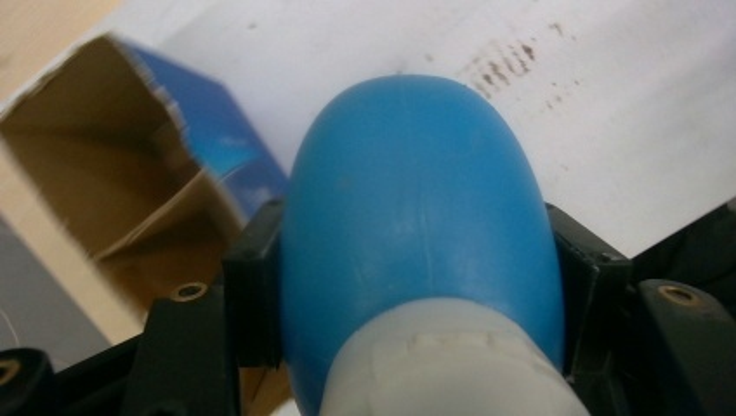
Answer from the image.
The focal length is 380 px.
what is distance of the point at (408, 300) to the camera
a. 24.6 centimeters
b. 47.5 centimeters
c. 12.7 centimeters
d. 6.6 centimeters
d. 6.6 centimeters
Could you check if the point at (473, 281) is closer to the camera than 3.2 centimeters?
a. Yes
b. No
b. No
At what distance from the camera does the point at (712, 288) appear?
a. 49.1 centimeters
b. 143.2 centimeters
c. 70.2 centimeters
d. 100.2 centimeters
a. 49.1 centimeters
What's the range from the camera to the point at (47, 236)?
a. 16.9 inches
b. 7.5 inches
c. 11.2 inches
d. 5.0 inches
a. 16.9 inches
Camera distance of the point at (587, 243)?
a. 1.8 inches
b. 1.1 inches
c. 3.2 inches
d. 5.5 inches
c. 3.2 inches
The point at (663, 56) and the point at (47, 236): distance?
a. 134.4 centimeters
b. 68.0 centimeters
b. 68.0 centimeters
